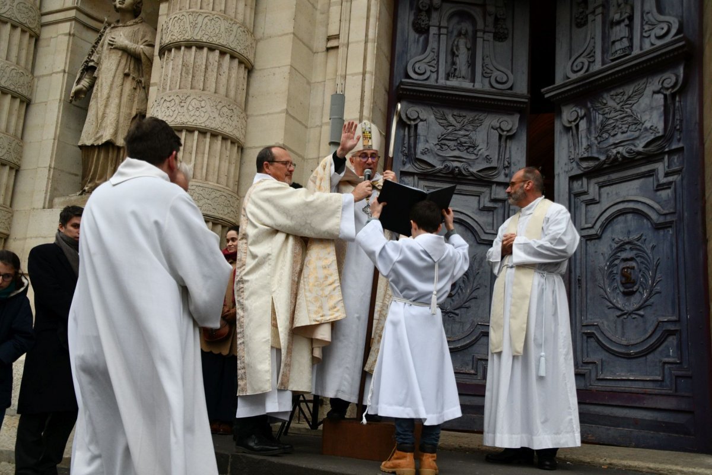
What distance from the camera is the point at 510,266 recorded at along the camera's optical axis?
5.27 m

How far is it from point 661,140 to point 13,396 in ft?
22.0

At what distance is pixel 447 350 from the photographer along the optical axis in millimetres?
4441

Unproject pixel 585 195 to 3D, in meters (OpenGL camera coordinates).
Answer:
(2.33, 0.43, -7.06)

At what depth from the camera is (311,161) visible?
297 inches

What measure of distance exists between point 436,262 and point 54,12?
749 cm

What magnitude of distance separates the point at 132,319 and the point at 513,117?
5890 mm

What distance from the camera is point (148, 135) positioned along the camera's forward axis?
3141 millimetres

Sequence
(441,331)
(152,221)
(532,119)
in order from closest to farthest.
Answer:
(152,221)
(441,331)
(532,119)

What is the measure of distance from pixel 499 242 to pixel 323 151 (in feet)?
8.65

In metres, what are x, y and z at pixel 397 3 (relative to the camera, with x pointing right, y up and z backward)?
(0.48, 2.72, -8.13)

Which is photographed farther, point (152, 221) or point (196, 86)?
point (196, 86)

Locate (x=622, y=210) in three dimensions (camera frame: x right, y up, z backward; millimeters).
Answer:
(2542, 258, -6668)

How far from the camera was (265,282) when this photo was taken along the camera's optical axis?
4.76 meters

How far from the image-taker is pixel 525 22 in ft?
26.6

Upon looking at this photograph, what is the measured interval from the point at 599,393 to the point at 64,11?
26.6 ft

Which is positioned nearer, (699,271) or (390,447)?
(390,447)

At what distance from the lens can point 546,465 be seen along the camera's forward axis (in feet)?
15.0

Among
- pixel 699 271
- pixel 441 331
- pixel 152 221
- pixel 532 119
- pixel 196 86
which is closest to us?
pixel 152 221

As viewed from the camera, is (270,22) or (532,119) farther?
(532,119)

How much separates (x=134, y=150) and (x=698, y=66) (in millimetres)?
5338

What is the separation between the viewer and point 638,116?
675cm

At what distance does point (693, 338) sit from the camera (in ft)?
19.2
